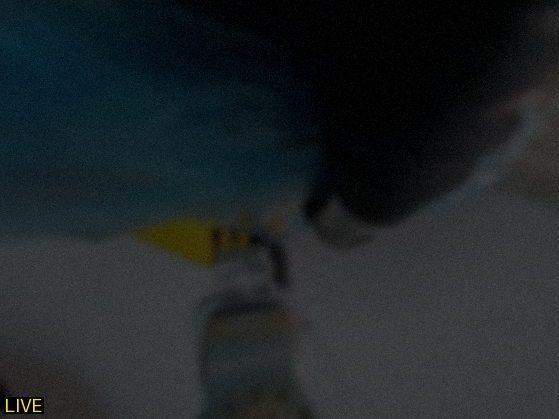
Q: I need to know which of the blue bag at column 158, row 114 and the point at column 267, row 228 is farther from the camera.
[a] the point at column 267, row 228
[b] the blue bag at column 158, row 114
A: [a]
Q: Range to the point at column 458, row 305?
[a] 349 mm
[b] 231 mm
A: [a]
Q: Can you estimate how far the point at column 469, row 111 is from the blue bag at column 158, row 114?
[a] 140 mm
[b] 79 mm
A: [b]
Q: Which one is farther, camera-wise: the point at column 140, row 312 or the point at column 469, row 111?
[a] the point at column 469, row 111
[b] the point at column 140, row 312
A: [b]
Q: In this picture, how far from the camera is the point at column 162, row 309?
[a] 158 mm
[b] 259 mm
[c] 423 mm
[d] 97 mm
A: [c]
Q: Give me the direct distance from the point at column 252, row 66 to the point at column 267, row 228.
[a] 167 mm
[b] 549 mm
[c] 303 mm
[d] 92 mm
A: [d]
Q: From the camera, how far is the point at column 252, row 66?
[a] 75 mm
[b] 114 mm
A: [a]
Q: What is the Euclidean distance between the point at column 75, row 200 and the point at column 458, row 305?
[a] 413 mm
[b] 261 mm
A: [a]
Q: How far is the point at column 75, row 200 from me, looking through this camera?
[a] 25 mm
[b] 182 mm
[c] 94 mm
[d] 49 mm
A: [c]
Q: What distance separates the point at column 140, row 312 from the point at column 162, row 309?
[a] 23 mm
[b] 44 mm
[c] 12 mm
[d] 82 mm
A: [b]
